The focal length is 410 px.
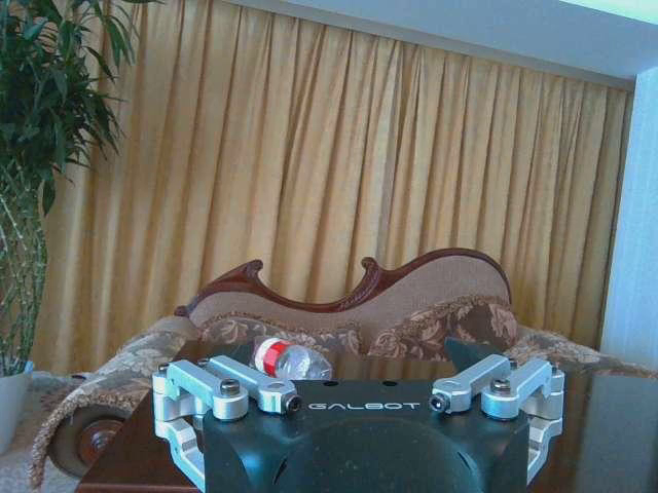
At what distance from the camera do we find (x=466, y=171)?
2.711 metres

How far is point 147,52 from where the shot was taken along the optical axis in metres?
2.301

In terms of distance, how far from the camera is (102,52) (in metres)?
2.232

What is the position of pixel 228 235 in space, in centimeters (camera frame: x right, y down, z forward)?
(-61.0, -9.5, 244.6)

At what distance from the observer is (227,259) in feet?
8.054

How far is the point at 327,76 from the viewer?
2501 mm

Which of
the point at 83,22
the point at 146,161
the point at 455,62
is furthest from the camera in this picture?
the point at 455,62

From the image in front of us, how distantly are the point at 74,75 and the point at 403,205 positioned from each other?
1867 millimetres

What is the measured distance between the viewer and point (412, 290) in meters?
2.035

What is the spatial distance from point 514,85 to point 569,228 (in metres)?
1.065

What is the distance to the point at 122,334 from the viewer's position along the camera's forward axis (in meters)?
2.329

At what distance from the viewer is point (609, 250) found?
9.374 ft

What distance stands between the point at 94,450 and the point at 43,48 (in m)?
1.559

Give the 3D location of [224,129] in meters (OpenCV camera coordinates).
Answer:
(-0.626, -0.723, 2.407)

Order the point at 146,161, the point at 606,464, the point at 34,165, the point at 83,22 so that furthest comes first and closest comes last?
1. the point at 146,161
2. the point at 83,22
3. the point at 34,165
4. the point at 606,464

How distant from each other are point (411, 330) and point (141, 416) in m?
1.469

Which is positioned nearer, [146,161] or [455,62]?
[146,161]

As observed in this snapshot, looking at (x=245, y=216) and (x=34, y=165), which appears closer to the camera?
(x=34, y=165)

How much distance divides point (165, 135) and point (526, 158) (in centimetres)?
234.1

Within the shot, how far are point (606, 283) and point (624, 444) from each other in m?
2.789

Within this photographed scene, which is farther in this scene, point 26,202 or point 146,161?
point 146,161

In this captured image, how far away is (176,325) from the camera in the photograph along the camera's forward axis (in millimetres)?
1708

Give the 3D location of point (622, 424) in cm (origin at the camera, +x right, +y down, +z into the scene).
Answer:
(44.8, 26.6, 61.5)
